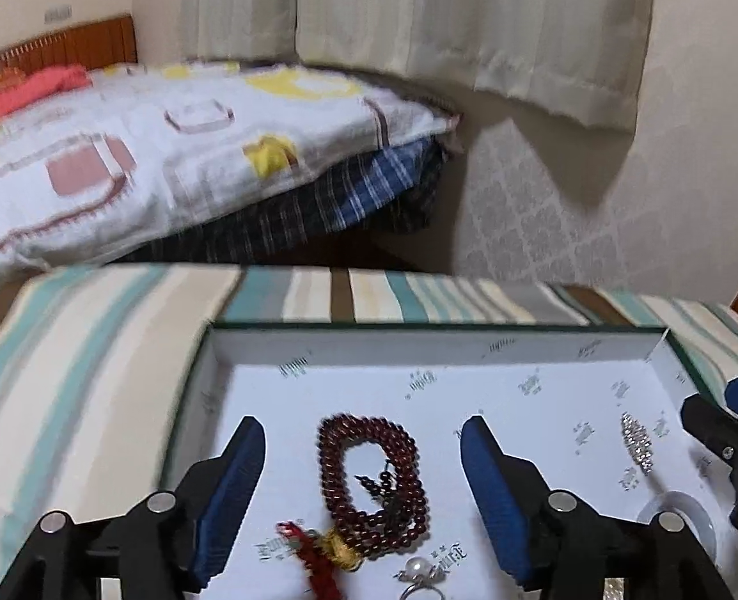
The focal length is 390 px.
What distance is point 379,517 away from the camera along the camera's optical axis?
0.506 ft

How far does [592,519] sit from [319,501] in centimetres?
13.4

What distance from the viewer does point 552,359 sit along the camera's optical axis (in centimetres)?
24.6

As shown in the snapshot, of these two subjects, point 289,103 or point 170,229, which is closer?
point 170,229

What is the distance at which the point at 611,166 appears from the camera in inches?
24.78

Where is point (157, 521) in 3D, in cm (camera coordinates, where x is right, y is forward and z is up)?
(-4.1, 5.9, -4.2)

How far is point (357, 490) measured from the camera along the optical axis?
0.566 ft

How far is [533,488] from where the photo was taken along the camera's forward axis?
79 mm

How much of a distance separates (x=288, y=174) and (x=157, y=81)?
2.697ft

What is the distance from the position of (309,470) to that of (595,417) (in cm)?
18.0

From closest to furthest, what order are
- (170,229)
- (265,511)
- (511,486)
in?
(511,486) < (265,511) < (170,229)

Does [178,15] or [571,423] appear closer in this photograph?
[571,423]

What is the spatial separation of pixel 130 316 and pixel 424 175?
2.496ft

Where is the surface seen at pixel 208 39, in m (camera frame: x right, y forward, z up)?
(-0.537, 1.042, 0.898)

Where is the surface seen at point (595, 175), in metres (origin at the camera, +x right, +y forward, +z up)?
(0.447, 0.660, 0.253)

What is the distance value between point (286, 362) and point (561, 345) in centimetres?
17.8

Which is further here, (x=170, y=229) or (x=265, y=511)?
(x=170, y=229)

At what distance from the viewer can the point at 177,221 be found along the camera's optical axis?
0.461 meters

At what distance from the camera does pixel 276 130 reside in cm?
57.8

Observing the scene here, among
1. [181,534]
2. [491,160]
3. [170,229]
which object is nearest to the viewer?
[181,534]

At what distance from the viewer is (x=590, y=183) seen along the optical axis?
2.214ft

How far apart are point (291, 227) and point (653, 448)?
60.3cm

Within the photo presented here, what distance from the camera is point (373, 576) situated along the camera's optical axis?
0.139m
